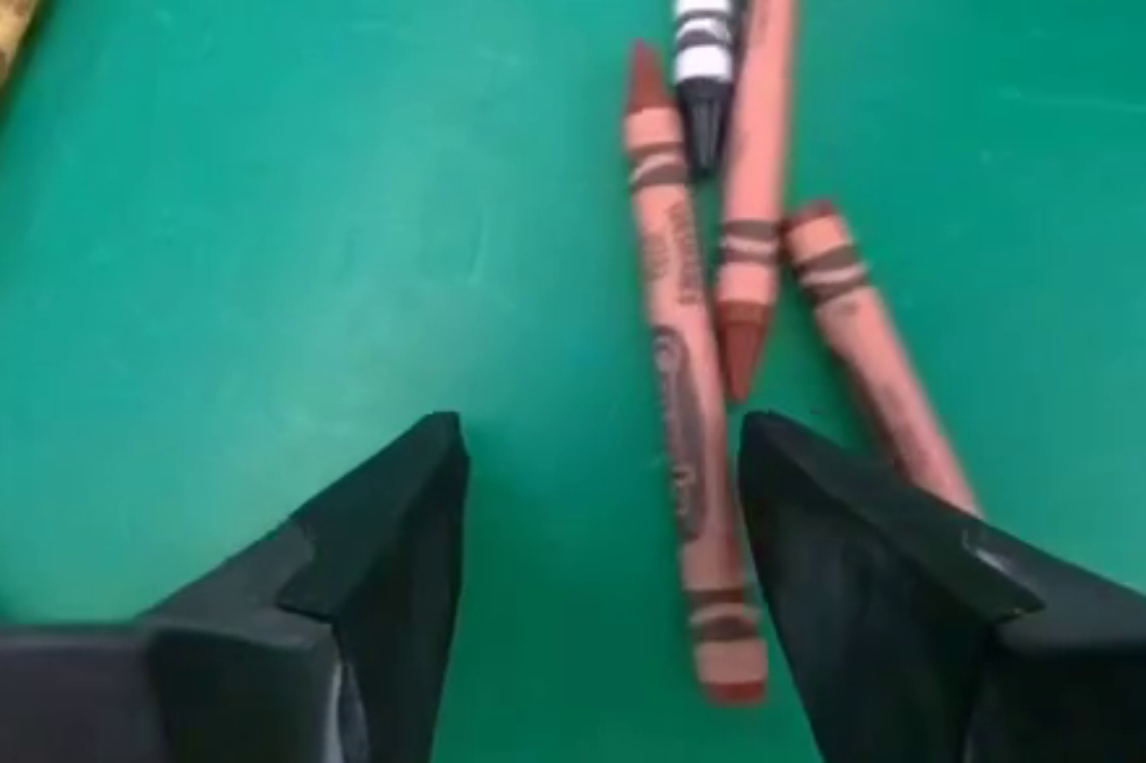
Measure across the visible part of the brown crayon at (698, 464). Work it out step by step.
True size ≈ 9.1 cm
Endpoints: (632, 50), (737, 702)
Size in pixels = sqrt((737 - 632)^2 + (702 - 50)^2) = 660 px
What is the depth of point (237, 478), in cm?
11.5
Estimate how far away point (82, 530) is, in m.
0.113
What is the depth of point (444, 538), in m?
0.089
